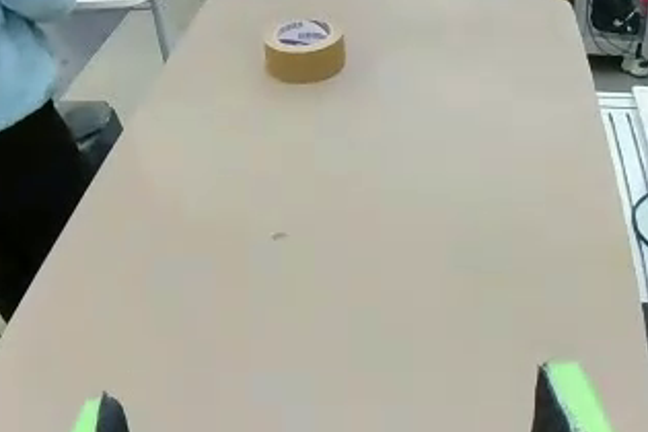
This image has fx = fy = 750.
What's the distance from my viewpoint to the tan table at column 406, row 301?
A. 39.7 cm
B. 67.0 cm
B.
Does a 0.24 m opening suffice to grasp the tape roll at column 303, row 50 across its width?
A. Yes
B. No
A.
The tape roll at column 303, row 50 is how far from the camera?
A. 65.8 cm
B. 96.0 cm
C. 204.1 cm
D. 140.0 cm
B.
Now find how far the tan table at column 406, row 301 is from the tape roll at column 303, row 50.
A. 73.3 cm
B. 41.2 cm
B.
